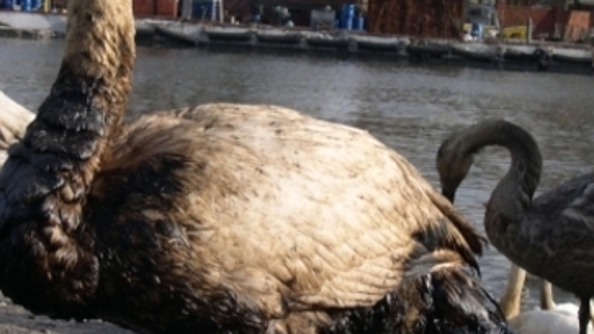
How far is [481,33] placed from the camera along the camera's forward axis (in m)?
64.3

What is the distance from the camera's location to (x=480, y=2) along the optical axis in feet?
251

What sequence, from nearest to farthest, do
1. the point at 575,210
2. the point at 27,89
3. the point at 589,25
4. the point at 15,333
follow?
the point at 15,333
the point at 575,210
the point at 27,89
the point at 589,25

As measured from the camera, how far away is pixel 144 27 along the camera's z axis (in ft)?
188

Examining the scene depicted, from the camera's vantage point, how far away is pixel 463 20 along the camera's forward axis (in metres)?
62.5

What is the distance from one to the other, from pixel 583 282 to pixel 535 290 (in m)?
3.26

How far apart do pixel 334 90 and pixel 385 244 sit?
30.4 m

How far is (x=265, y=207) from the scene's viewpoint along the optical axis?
4823 mm

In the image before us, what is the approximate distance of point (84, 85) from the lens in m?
4.93

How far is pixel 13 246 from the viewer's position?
4.64 meters

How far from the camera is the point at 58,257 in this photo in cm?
462

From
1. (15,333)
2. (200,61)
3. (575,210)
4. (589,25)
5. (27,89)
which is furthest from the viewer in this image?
(589,25)

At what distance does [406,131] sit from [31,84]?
8.10m

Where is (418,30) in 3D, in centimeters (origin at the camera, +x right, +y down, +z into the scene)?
(477, -539, 6278)

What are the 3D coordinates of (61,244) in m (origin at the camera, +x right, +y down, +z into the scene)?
(-0.69, 0.23, 4.63)

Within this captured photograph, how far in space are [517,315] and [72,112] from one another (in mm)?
5634

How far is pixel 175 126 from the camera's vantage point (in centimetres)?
516

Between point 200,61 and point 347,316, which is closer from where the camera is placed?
point 347,316

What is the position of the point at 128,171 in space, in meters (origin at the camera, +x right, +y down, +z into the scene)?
(-0.52, 0.01, 4.88)

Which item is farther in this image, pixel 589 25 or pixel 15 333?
pixel 589 25

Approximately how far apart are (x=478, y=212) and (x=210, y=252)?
10.9 metres

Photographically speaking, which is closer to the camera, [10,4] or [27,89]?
[27,89]

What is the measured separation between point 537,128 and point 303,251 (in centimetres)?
2442
